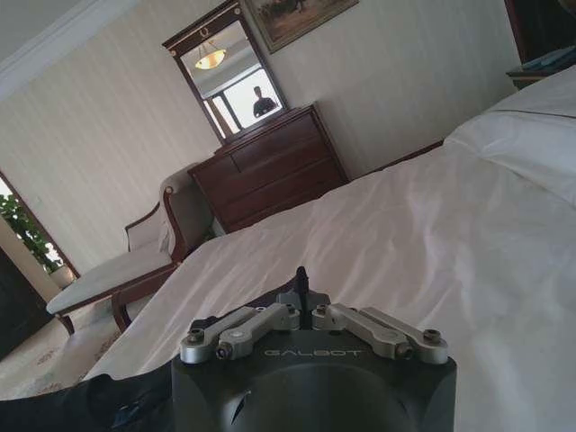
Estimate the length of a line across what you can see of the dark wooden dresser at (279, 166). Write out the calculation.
Physical size ≈ 112.5 cm
Opposite edges: (210, 203), (329, 140)
Apparent size = √((329 − 210)² + (203 − 140)²) = 135 px
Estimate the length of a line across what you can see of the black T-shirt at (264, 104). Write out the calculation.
Physical size ≈ 19.1 cm
Opposite edges: (253, 110), (273, 101)
Apparent size = √((273 − 253)² + (110 − 101)²) = 22 px
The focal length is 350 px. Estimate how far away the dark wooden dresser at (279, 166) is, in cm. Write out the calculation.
Depth = focal length × physical size / apparent size = 350 × 112.5 / 135 = 291.7 cm
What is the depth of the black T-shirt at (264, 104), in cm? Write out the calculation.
Depth = focal length × physical size / apparent size = 350 × 19.1 / 22 = 303.9 cm
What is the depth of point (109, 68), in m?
3.19
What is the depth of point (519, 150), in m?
0.79
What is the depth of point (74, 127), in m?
3.44
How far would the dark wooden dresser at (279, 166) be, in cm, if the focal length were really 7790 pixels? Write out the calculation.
Depth = focal length × physical size / apparent size = 7790 × 112.5 / 135 = 6491.7 cm
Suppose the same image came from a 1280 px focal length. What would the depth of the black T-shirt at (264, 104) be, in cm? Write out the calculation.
Depth = focal length × physical size / apparent size = 1280 × 19.1 / 22 = 1111.3 cm
